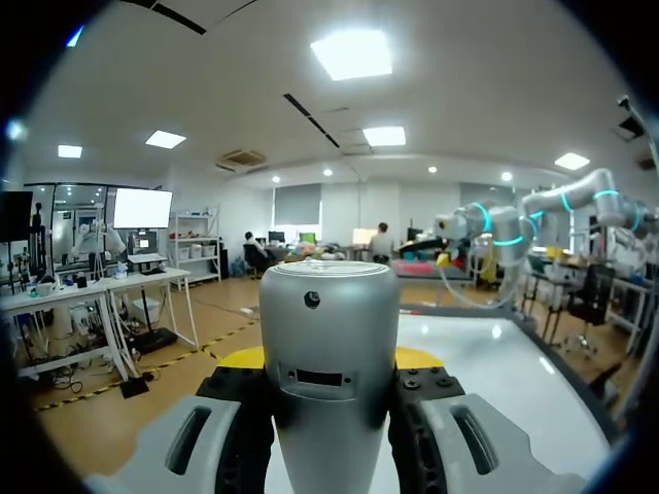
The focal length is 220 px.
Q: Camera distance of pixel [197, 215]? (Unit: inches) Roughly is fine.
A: About 154 in
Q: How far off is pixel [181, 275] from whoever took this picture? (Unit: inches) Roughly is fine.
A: About 57 in
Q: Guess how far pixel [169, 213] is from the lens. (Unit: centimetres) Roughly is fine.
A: About 162 cm
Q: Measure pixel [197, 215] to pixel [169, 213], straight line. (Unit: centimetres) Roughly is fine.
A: About 268 cm
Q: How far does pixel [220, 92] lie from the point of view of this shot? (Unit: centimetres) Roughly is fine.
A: About 163 cm
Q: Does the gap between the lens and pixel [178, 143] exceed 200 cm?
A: Yes
